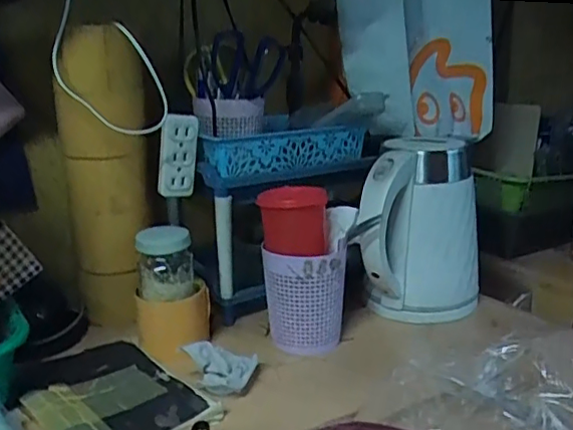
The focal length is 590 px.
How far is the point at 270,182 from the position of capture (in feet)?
2.42

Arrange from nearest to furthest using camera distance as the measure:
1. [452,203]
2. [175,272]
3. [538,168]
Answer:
1. [175,272]
2. [452,203]
3. [538,168]

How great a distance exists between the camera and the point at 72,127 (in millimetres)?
685

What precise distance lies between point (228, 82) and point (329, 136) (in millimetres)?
151

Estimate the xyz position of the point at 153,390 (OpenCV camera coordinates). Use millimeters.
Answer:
(-134, 176, 588)

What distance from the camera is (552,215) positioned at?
974mm

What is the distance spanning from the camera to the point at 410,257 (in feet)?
2.34

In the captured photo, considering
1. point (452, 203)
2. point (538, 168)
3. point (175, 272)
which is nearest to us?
point (175, 272)

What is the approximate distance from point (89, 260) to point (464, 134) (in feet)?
1.96

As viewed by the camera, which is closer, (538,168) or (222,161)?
(222,161)

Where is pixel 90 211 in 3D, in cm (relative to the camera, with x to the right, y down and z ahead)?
(-23.7, -0.4, 71.0)

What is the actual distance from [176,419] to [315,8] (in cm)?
54.7

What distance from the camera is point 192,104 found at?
78.7 cm

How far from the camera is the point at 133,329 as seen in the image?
2.304 feet

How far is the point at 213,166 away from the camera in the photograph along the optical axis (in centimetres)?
70.4

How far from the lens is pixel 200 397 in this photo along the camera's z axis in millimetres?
581

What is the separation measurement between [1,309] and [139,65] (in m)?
0.30

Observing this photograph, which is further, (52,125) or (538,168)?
(538,168)

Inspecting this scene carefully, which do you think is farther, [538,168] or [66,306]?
[538,168]

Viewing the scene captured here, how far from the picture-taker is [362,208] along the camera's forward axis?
0.67 m

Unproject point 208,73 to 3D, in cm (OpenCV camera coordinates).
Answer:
(-9.8, -17.7, 73.7)

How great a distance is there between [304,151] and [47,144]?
1.079 feet

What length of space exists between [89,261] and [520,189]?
66.4 cm
